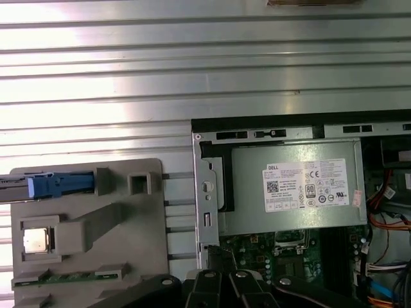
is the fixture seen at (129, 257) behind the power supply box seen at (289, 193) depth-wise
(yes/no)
yes
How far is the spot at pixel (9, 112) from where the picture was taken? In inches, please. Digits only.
14.6
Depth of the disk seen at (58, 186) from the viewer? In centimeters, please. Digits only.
24.5
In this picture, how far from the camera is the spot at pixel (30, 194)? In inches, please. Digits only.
8.2
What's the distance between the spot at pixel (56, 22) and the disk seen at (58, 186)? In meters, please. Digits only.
0.278
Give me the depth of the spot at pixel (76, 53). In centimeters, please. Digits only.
37.8
